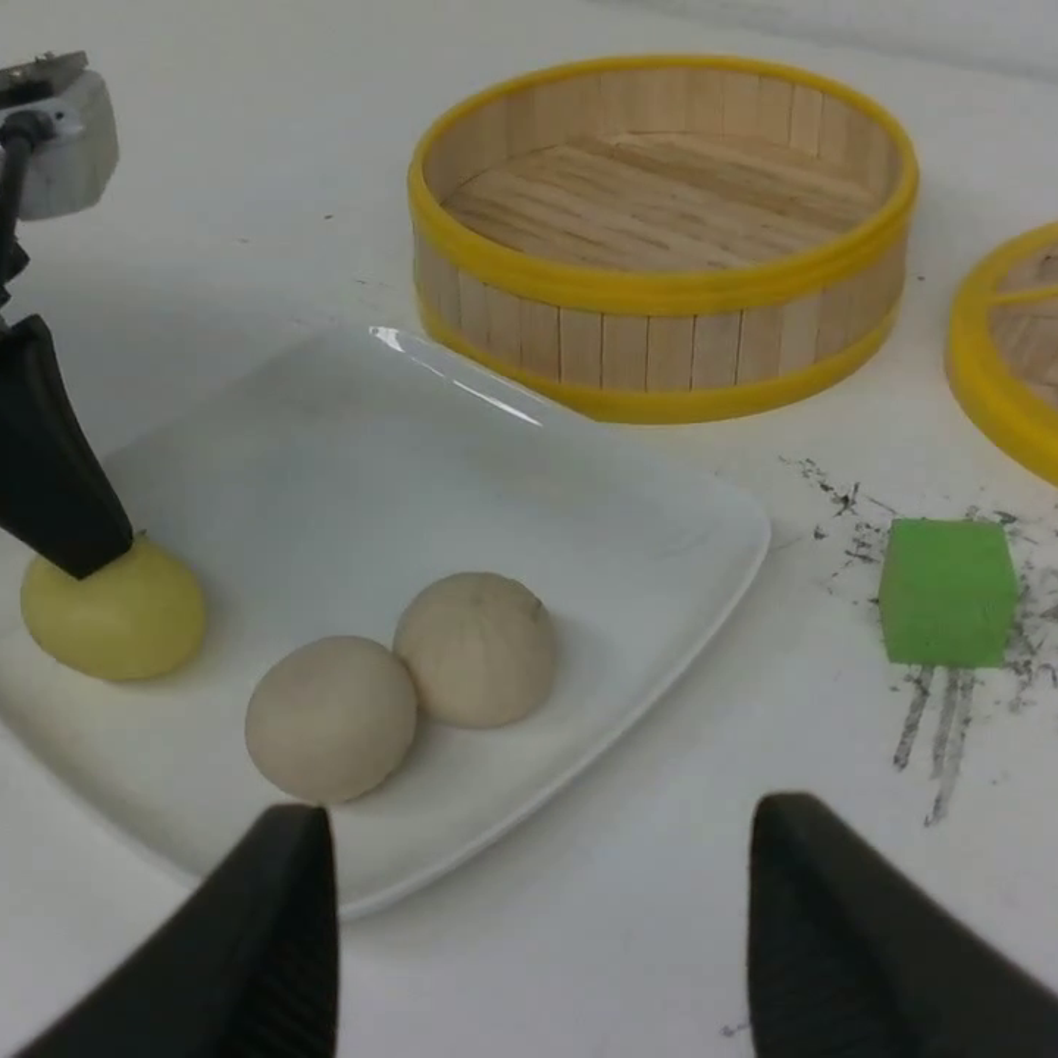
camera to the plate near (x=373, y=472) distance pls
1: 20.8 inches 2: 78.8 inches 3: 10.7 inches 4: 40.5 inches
1
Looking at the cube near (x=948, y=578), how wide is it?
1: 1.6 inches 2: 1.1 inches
1
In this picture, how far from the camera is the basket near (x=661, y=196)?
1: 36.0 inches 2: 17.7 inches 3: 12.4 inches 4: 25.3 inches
4
